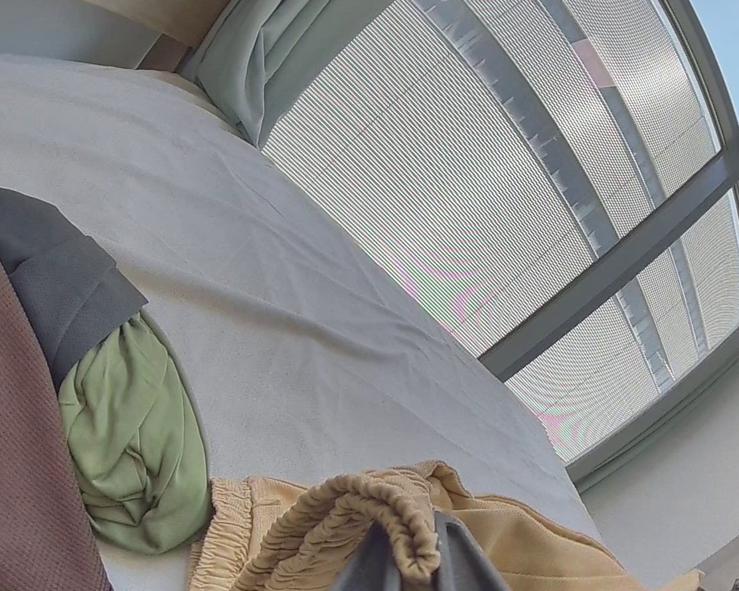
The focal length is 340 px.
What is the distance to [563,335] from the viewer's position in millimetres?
1354

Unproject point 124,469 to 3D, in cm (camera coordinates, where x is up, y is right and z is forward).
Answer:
(-8.9, -13.6, 15.1)

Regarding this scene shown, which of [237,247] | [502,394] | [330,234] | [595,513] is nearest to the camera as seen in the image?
[237,247]

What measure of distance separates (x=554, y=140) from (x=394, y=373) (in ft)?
3.607

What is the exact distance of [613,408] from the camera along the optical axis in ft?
5.221

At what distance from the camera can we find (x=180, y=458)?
0.582 feet

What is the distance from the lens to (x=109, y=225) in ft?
0.965

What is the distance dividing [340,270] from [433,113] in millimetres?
674

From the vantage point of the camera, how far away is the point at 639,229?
124.6cm

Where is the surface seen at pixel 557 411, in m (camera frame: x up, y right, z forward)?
(-0.593, 0.977, 1.562)

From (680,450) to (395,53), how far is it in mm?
2382

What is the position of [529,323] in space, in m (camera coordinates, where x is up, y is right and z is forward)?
(-0.114, 0.713, 1.433)

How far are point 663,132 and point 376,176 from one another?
4.074ft

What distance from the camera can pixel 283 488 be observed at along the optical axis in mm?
226

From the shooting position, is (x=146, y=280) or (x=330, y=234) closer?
(x=146, y=280)

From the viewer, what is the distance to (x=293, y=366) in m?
0.379

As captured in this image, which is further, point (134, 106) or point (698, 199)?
point (698, 199)

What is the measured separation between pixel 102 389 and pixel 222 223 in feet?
1.179

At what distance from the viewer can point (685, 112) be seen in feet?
3.430

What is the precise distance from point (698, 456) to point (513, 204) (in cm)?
177.5

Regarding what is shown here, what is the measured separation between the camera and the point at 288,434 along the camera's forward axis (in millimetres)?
298

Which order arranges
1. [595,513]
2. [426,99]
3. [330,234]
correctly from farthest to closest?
[595,513] → [426,99] → [330,234]
